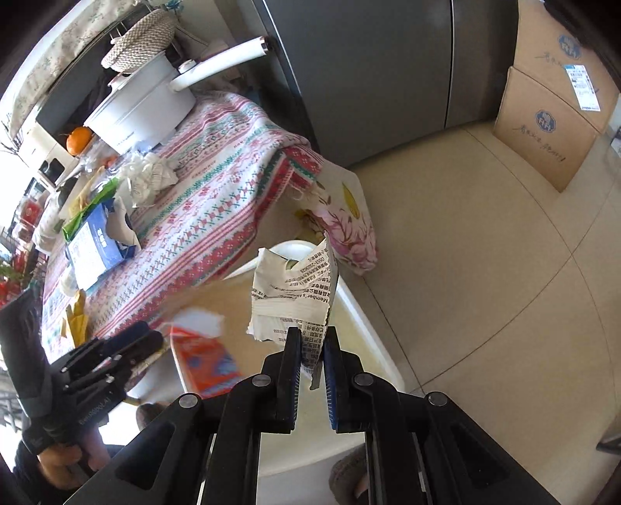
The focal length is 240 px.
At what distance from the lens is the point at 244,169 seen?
0.230m

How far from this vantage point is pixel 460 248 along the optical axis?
18.16 inches

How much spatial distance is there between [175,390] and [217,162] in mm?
562

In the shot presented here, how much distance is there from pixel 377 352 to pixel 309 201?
19.4 cm

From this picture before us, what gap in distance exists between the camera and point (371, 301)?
18.60 inches

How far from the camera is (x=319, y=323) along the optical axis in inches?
4.86

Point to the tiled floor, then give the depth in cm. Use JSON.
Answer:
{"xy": [484, 272], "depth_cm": 43.0}

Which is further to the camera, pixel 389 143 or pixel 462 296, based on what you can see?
pixel 389 143

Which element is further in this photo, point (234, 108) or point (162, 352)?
point (234, 108)

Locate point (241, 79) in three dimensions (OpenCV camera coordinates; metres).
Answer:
(-0.226, -0.620, 0.552)

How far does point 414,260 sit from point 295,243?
12.80 inches

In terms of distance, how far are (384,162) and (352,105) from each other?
22.2 cm

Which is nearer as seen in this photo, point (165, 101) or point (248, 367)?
point (248, 367)

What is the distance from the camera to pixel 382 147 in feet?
1.738

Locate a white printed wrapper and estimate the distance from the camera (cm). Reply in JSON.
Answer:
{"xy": [294, 291], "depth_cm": 14.0}

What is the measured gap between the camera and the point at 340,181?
0.338m

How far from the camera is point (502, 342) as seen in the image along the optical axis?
0.373 meters

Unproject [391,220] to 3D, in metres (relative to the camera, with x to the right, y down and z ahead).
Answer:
(0.181, -0.121, 0.519)

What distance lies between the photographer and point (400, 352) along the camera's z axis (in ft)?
1.398
